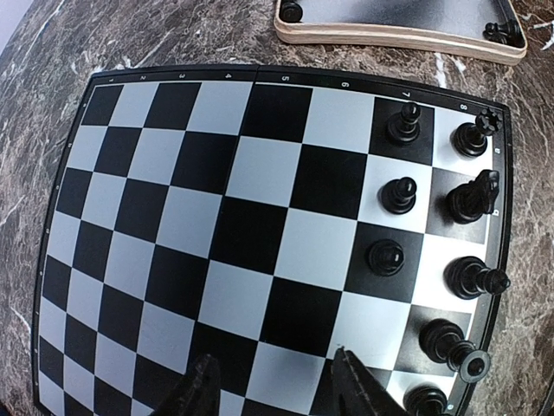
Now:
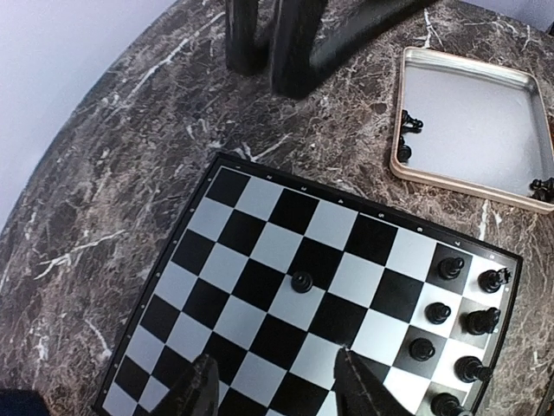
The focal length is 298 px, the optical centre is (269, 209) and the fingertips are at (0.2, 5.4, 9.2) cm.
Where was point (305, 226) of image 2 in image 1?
[186, 119]
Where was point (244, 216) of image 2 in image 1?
[119, 130]
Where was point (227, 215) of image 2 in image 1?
[102, 136]
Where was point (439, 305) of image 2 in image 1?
[397, 181]
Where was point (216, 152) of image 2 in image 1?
[94, 75]
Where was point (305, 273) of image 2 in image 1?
[194, 178]
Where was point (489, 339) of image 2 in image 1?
[489, 227]
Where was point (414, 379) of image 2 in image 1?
[384, 306]
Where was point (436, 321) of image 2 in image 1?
[399, 209]
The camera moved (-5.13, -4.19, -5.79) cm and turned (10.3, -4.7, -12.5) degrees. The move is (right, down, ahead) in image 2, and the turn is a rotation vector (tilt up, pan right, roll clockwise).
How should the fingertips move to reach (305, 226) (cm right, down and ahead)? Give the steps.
Match in image 1: (186, 119)
Lens distortion: small
Corrected for the turn = (186, 119) rotated by (-10.3, 4.7, 12.5) degrees = (229, 163)
Parallax in x = 229 - 305 = -76 px
Pixels from centre = 229 - 269 = -40 px
Depth = (focal length * move right - pixels from centre * move ahead) / parallax = (298 * (-5.13) - (-40) * (-5.79)) / (-76) = (-1528.74 - 231.6) / (-76) = -1760.34 / (-76) = 23.2 cm
Right of the camera = (x - centre x) * depth / focal length = (305 - 269) * 23.2 / 298 = 2.8 cm
Down from the camera = (y - centre y) * depth / focal length = (226 - 209) * 23.2 / 298 = 1.3 cm
From the fingertips = (right, down, depth) - fingertips = (2.8, 1.3, 23.2) - (0.2, 5.4, 9.2) = (2.6, -4.1, 14.0) cm
Would closing now pinch that exact spot? no
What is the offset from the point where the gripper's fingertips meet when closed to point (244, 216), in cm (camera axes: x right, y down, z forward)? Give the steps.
Match in image 1: (119, 130)
Lens distortion: too large to triangulate
Estimated depth ≈ 24.1 cm
Right of the camera = (x - centre x) * depth / focal length = (244 - 269) * 24.1 / 298 = -2.0 cm
Down from the camera = (y - centre y) * depth / focal length = (216 - 209) * 24.1 / 298 = 0.6 cm
From the fingertips = (right, down, depth) - fingertips = (-2.0, 0.6, 24.1) - (0.2, 5.4, 9.2) = (-2.2, -4.8, 14.9) cm
Would closing now pinch that exact spot? no
